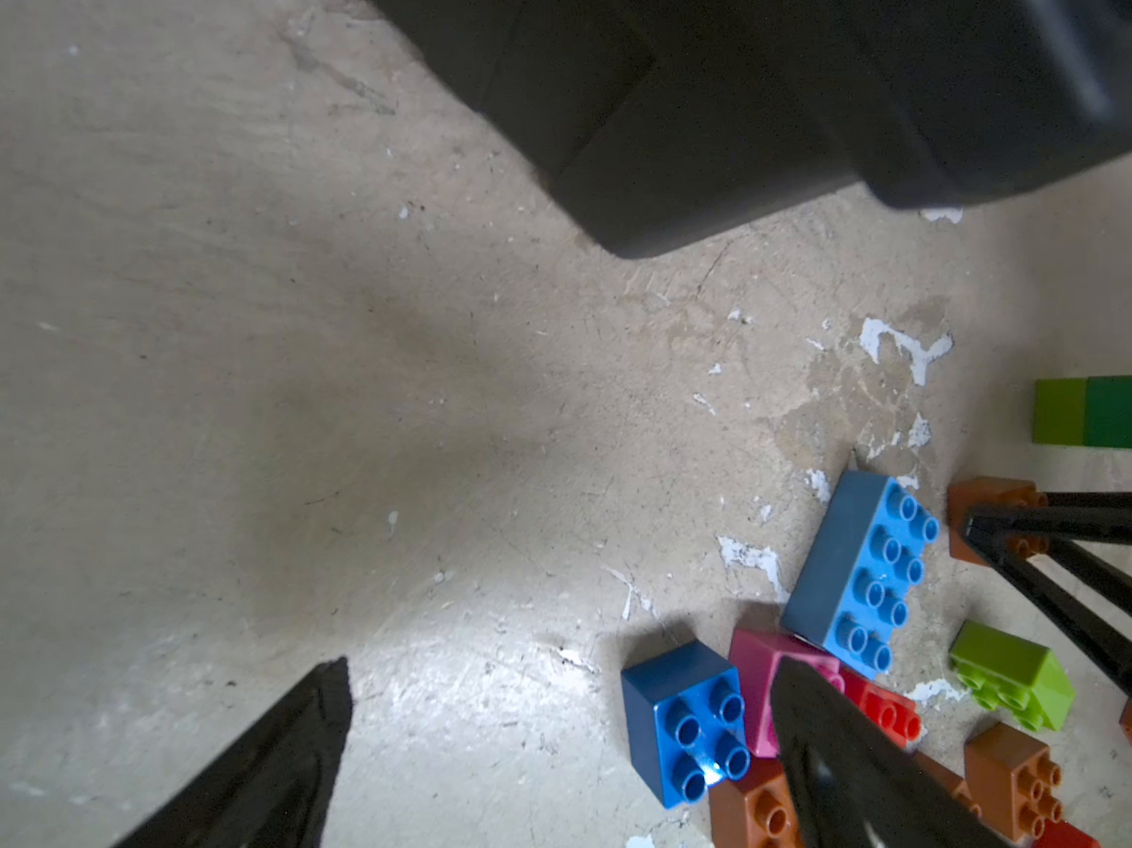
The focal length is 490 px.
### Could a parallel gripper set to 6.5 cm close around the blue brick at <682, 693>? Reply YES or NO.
YES

